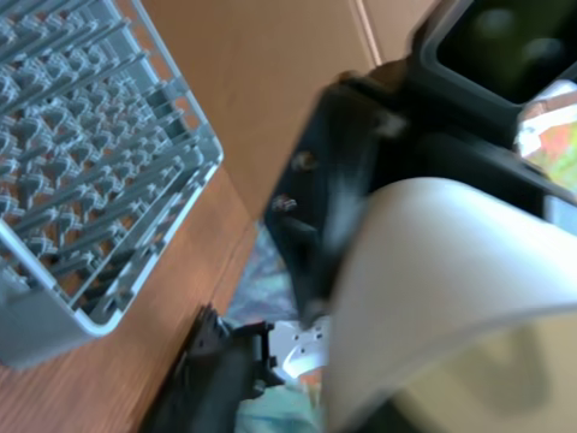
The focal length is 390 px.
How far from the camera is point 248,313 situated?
842 millimetres

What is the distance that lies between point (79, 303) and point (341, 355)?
0.448m

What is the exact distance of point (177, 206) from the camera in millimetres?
579

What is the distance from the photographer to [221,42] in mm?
864

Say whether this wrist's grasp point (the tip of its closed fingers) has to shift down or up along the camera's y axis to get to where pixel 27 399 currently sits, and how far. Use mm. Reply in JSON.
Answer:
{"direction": "down", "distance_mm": 140}

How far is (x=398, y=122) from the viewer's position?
153 millimetres

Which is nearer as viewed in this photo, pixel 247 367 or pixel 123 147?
pixel 247 367

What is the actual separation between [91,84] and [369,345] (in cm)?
62.9

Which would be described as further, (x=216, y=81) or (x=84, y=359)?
(x=216, y=81)

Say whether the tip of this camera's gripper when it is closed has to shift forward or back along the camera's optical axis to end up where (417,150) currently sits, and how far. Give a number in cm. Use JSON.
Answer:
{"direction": "forward", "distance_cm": 5.8}

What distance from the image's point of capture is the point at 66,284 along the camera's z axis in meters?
0.450

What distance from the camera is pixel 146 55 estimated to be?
2.144 feet

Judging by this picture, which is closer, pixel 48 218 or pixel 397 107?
pixel 397 107

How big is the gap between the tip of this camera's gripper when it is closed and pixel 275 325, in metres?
0.409

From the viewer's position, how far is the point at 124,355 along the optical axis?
0.492 m

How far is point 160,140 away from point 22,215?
0.974 ft

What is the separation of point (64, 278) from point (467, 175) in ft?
1.482

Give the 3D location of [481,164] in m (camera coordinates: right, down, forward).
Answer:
(0.075, -0.020, 0.150)

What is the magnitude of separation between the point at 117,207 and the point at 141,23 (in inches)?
12.98

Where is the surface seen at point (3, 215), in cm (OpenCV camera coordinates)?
(-29.0, -0.1, 39.6)

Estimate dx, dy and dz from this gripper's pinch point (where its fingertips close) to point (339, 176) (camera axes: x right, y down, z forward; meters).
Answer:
(0.015, -0.046, 0.022)

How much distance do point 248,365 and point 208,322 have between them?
19.1 centimetres

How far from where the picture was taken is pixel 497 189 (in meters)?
0.154

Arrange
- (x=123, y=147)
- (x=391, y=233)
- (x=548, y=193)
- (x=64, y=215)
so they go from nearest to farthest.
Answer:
(x=391, y=233) → (x=548, y=193) → (x=64, y=215) → (x=123, y=147)

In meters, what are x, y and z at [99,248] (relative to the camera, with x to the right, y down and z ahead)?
(-0.241, 0.041, 0.498)

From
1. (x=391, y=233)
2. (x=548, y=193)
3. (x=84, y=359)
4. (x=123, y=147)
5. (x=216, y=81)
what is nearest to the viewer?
(x=391, y=233)

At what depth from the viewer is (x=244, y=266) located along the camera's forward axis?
905 millimetres
